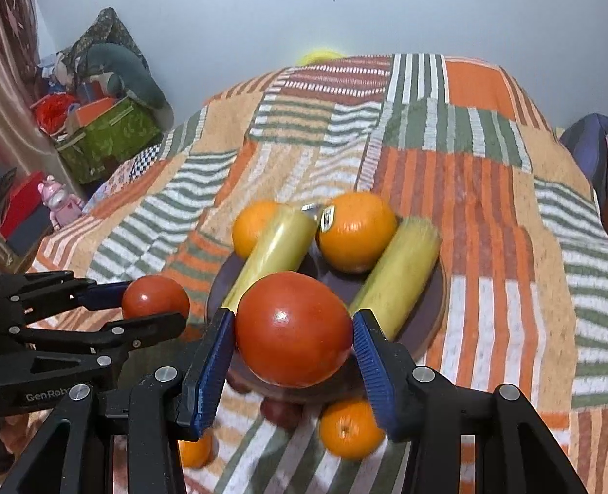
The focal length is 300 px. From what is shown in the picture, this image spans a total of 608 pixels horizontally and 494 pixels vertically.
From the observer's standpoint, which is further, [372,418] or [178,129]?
[178,129]

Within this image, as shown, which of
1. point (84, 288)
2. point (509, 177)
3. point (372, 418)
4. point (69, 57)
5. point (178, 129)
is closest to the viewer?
point (372, 418)

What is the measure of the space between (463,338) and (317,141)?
12.74 inches

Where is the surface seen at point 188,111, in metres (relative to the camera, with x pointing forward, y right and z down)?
(1.410, -0.614, -0.728)

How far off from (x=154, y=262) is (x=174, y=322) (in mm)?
184

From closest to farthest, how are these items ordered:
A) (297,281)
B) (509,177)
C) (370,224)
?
(297,281)
(370,224)
(509,177)

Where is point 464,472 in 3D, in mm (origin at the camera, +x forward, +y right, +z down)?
(120, 96, 131)

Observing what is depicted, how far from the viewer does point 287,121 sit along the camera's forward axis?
0.425m

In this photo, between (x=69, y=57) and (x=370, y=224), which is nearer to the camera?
(x=370, y=224)

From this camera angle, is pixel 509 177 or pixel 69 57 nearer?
pixel 509 177

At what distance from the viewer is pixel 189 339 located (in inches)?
9.09

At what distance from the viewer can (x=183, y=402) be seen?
66mm

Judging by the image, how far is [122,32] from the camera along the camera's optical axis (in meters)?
1.033

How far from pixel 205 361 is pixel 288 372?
3.5 cm

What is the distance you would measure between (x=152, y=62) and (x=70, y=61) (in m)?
0.496

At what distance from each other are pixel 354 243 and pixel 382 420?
6.17 inches

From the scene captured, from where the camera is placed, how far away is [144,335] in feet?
0.466

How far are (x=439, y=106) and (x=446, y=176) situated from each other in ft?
0.484

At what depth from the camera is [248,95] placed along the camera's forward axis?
0.470 metres

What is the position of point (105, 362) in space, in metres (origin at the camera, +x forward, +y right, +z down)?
(0.104, -0.086, 0.051)

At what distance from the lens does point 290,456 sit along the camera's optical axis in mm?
154

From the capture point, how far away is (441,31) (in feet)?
2.774

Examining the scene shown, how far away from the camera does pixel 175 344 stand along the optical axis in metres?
0.230
